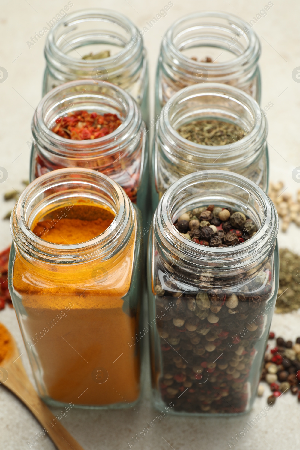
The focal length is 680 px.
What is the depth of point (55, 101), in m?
0.294
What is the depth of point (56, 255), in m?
0.240
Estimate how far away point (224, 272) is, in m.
0.240
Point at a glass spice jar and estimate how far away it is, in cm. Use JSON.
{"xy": [210, 299], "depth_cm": 24.6}
